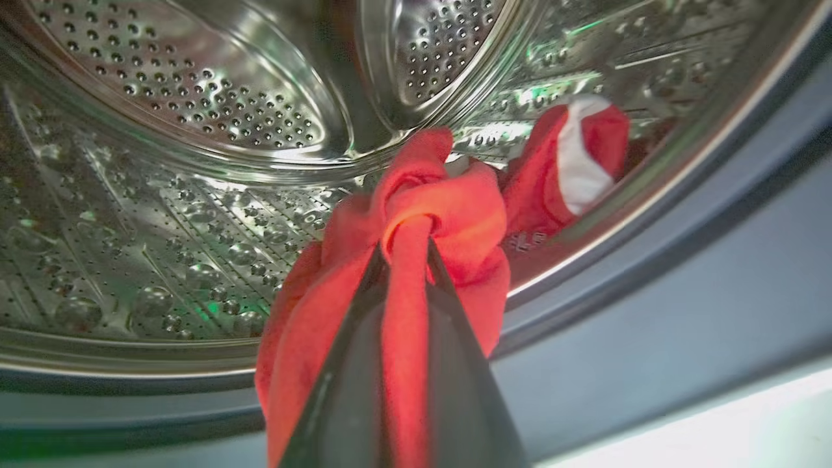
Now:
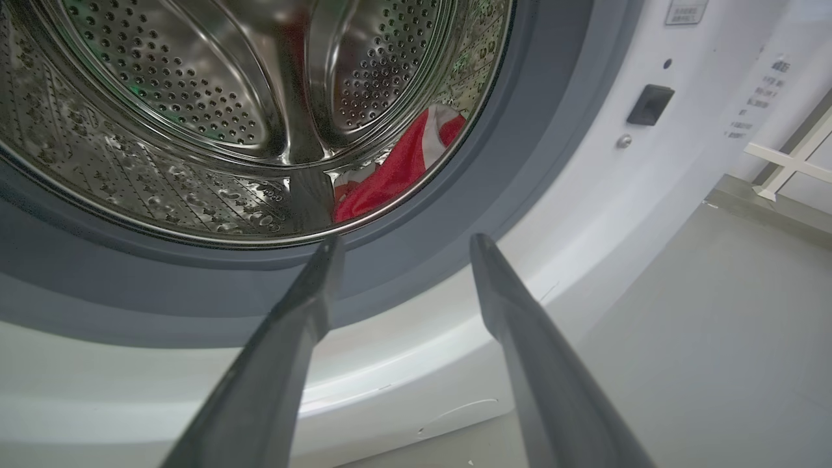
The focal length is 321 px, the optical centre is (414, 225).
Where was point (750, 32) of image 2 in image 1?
out of view
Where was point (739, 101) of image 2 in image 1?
out of view
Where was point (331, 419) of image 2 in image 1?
out of view
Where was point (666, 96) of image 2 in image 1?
out of view
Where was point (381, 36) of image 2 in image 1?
out of view
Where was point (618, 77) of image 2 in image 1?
out of view
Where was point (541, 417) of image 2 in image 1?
on the gripper
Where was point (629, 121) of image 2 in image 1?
out of view
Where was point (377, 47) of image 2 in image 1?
out of view
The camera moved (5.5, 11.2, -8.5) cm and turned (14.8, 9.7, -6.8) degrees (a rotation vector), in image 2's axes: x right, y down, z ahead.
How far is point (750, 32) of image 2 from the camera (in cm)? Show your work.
Match in image 1: out of view, so can't triangulate
Depth: about 15.0 cm
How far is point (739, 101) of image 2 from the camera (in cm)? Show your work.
Match in image 1: out of view, so can't triangulate
Depth: about 17.0 cm
